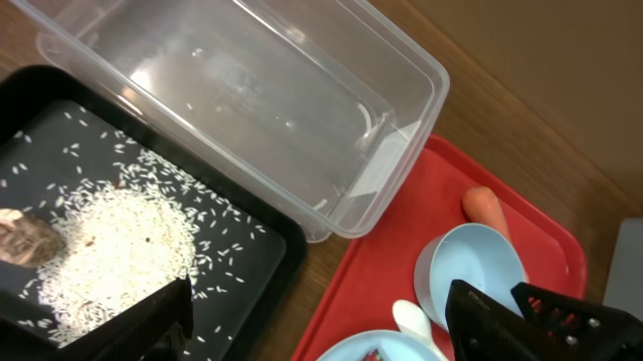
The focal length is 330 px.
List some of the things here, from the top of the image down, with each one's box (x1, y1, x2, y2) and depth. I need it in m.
clear plastic container: [12, 0, 449, 241]; 0.361 m
black tray: [0, 66, 306, 361]; 0.280 m
red tray: [291, 136, 587, 361]; 0.343 m
orange carrot: [462, 187, 510, 241]; 0.363 m
brown crumpled object: [0, 209, 63, 268]; 0.233 m
light blue cup: [414, 224, 525, 331]; 0.364 m
white spoon: [393, 300, 449, 361]; 0.334 m

